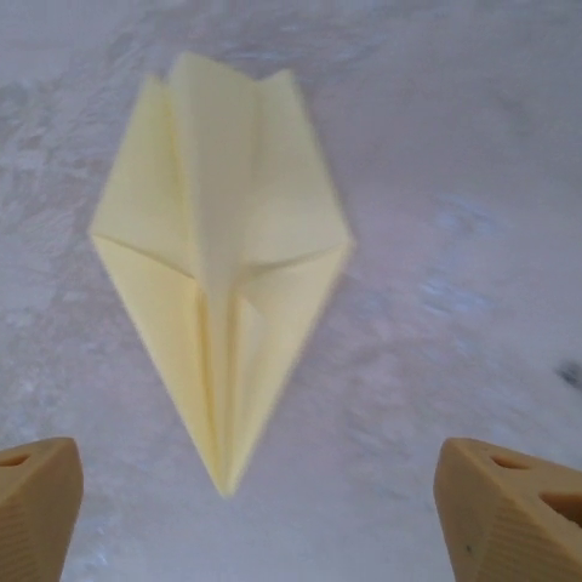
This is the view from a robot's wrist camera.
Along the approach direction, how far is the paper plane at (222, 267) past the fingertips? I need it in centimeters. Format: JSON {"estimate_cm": 14.1}
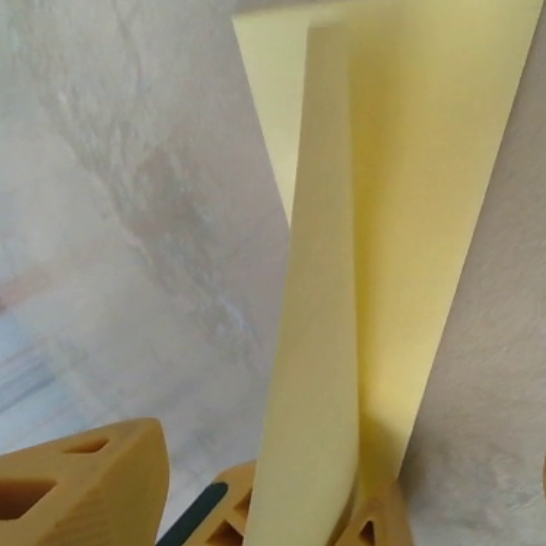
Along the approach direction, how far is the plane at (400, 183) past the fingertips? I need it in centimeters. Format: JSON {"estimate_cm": 4.3}
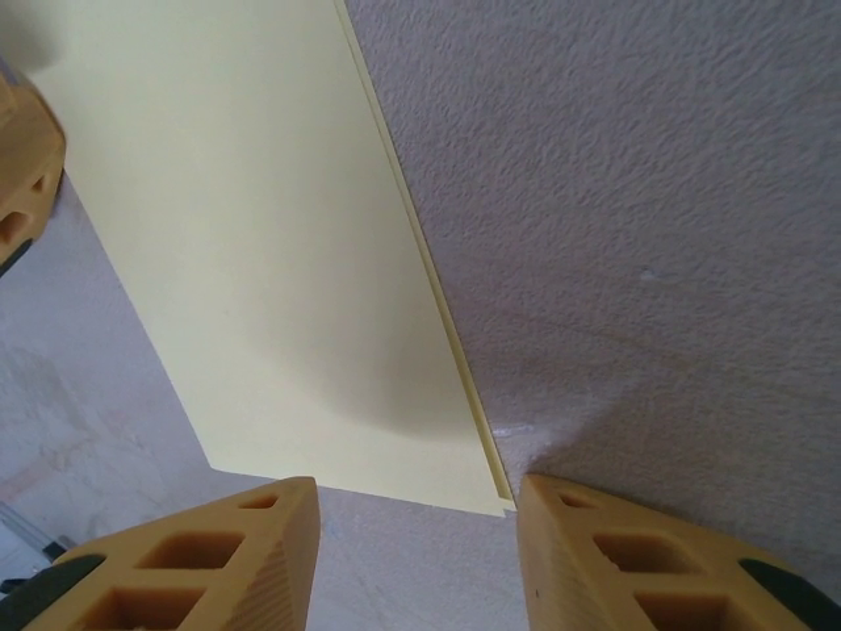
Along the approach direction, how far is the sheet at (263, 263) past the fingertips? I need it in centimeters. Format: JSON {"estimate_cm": 2.8}
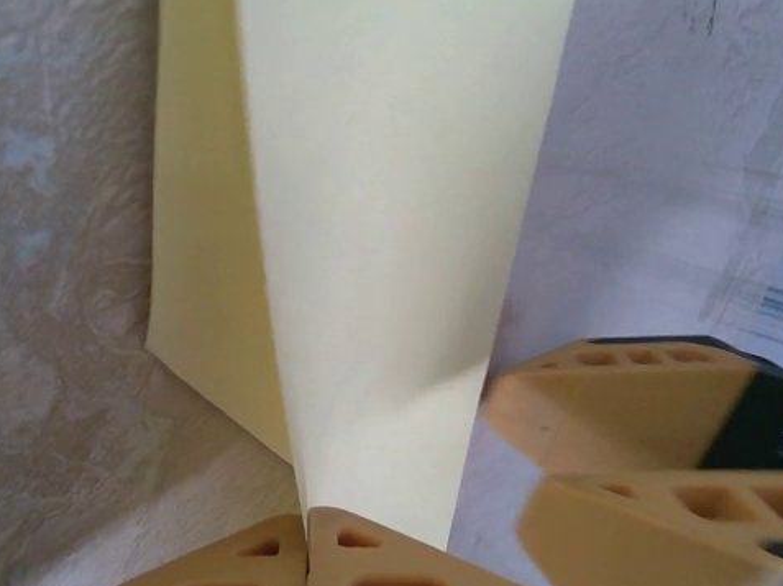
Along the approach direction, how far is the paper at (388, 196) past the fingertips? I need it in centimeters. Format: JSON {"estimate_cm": 3.8}
